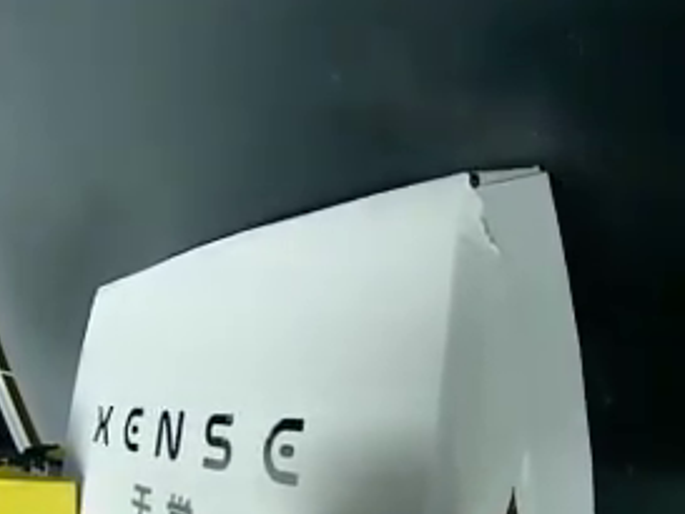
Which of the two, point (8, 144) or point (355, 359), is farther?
point (8, 144)

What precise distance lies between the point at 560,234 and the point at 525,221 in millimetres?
20

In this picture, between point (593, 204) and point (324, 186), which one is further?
point (324, 186)

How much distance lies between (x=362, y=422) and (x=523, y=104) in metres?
0.096

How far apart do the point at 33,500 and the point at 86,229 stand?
0.661 ft

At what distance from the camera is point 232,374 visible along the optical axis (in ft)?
0.462

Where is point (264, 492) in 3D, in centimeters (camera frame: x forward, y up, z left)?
(11.8, -5.6, 2.0)

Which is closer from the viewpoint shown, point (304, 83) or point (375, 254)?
point (375, 254)

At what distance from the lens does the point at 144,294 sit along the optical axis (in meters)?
0.197

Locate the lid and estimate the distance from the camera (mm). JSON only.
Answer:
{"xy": [324, 475], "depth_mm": 108}

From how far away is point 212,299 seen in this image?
0.160 meters

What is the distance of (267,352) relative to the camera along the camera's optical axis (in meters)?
0.134

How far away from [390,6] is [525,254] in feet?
0.303

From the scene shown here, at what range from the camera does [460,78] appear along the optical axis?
0.485 feet

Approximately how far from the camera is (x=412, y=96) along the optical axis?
0.522ft

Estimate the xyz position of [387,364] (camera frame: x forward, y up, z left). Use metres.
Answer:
(0.109, -0.022, -0.009)

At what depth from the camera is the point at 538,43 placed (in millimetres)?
131

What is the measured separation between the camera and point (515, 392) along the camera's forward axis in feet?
0.372
